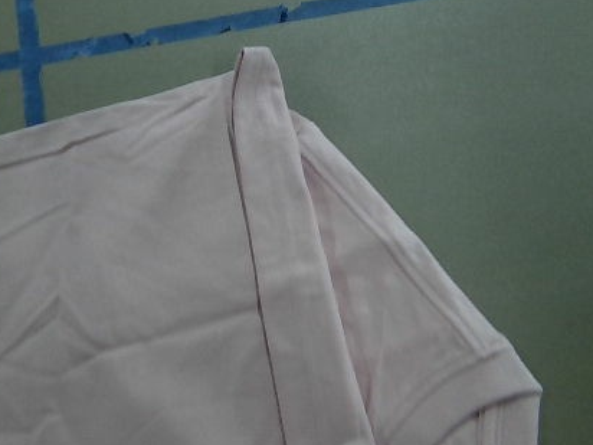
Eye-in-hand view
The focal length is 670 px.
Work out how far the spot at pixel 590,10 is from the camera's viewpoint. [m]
Its depth is about 0.334 meters.
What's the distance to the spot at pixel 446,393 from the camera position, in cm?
28.2 centimeters, roughly.
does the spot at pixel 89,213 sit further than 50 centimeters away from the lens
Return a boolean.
false
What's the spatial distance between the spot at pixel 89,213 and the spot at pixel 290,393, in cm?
12.1 centimeters
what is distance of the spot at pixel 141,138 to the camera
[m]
0.313 meters.
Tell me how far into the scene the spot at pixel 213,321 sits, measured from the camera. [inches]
Depth: 11.4 inches.
